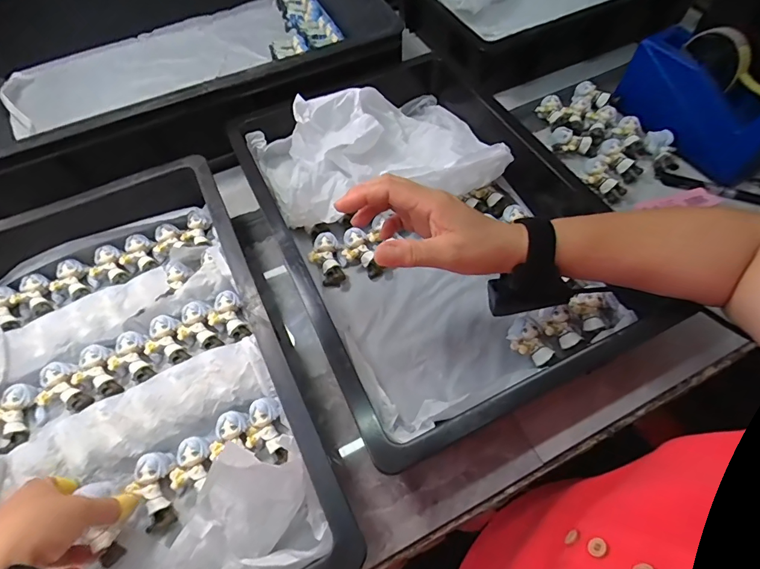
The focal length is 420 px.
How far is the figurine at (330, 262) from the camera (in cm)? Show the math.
Endpoints: (320, 232), (332, 287)
Real span ≈ 6.6 cm
Span in the image = √((332 − 320)² + (287 − 232)²) = 56 px
Depth = focal length × real span ÷ span in the image = 420 × 6.6 ÷ 56 = 49.5 cm
